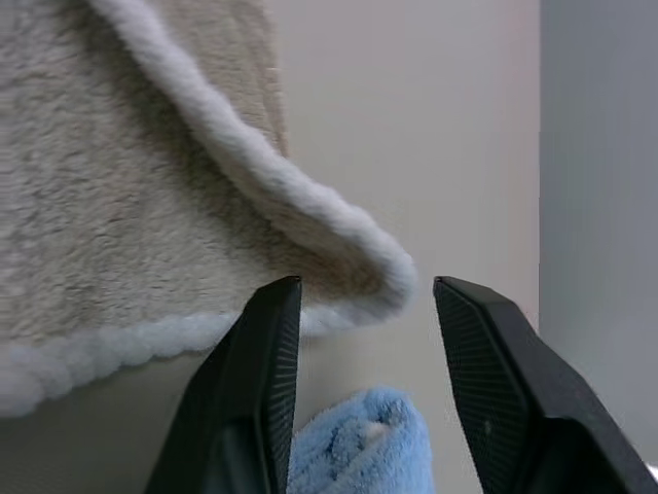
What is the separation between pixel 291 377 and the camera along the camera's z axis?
0.260ft

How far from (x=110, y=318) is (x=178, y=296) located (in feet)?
0.047

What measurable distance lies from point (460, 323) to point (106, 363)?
0.073 meters

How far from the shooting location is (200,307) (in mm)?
94

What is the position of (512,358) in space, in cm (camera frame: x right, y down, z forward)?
(3.0, 1.8, 6.3)

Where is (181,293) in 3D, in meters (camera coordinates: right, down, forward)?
(-0.032, 0.011, 0.091)

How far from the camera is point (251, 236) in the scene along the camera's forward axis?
3.85 inches

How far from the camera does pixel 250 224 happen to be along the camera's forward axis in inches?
3.82

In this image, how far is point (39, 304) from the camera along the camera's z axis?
0.071 meters

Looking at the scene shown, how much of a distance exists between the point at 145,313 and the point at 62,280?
0.018 meters

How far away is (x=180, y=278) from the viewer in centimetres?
9.0

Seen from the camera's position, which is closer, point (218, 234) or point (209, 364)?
point (209, 364)

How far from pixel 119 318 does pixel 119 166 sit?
0.031 meters

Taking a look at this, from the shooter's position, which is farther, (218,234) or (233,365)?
(218,234)

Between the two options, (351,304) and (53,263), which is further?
(351,304)

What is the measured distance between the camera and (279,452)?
0.065m

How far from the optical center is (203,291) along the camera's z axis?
0.306ft

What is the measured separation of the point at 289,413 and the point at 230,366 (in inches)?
0.72

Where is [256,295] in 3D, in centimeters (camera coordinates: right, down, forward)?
(-1.3, 0.9, 7.8)

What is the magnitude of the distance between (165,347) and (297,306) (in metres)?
0.032

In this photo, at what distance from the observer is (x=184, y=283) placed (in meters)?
0.091
